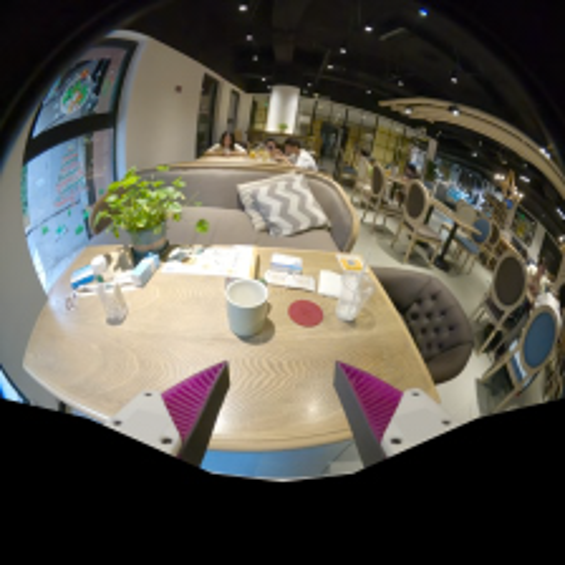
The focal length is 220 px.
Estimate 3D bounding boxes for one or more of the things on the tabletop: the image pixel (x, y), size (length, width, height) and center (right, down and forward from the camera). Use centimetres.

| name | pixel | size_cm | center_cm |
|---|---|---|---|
| white ceramic mug | [245, 301] | [8.7, 8.4, 9.6] | [-7.6, 5.8, 46.2] |

